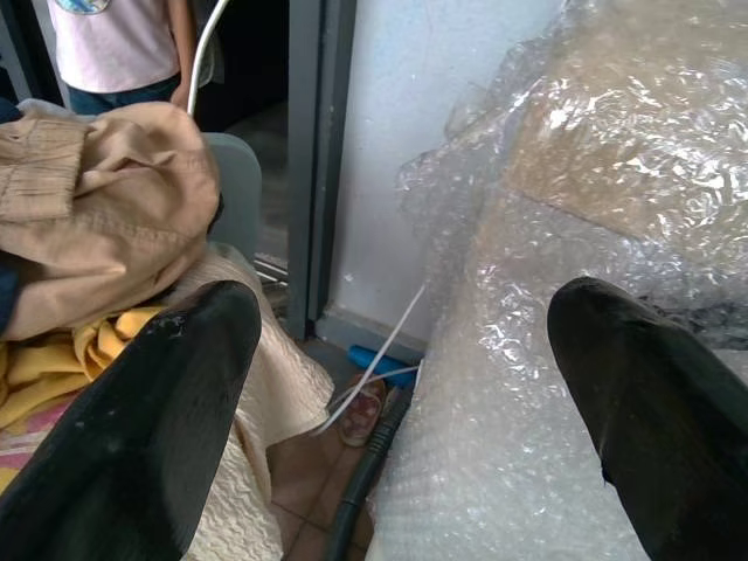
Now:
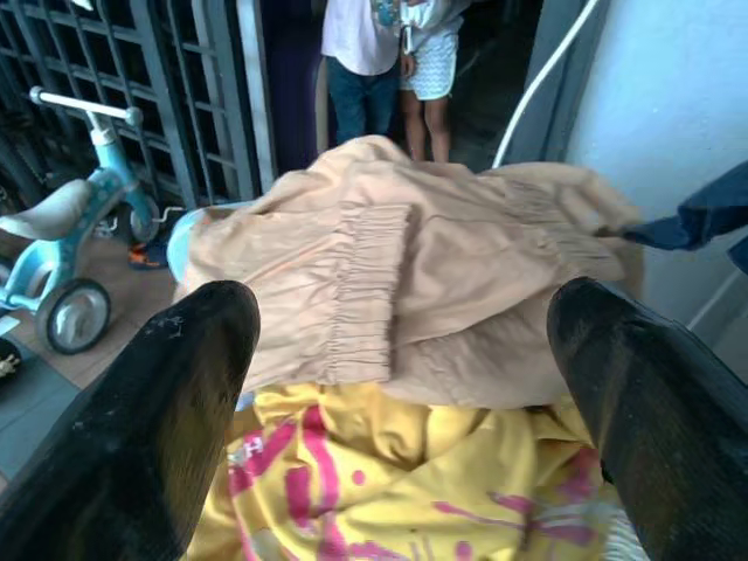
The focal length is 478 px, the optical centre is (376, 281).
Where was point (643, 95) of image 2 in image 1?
[404, 69]
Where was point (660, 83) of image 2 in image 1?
[416, 58]
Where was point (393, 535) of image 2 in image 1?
out of view
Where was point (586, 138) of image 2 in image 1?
[365, 111]
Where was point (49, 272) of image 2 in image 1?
out of view
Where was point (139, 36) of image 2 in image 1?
out of view
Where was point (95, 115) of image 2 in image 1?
out of view
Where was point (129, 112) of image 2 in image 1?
out of view
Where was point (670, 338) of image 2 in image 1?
on the gripper
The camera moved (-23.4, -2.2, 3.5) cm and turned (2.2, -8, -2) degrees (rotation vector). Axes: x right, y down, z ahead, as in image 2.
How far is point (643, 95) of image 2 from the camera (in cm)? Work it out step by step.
Match in image 1: (404, 69)
Lens distortion: small
With the camera's turn undone = (404, 69) rotated by (-2.2, 8, 2) degrees = (478, 89)
Parallax in x = 478 − 643 = -165 px
Pixels from centre = 478 − 376 = 102 px
Depth = (focal length × move right − pixels from centre × move ahead) ÷ parallax = (478 × (-23.4) − 102 × 3.5) ÷ (-165) = (-11185.2 − 357) ÷ (-165) = -11542.2 ÷ (-165) = 70.0 cm
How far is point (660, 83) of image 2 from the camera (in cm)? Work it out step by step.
Match in image 1: (416, 58)
Lens distortion: small
With the camera's turn undone = (416, 58) rotated by (-2.2, 8, 2) degrees = (491, 78)
Parallax in x = 491 − 660 = -169 px
Pixels from centre = 491 − 376 = 115 px
Depth = (focal length × move right − pixels from centre × move ahead) ÷ parallax = (478 × (-23.4) − 115 × 3.5) ÷ (-169) = (-11185.2 − 402.5) ÷ (-169) = -11587.7 ÷ (-169) = 68.6 cm
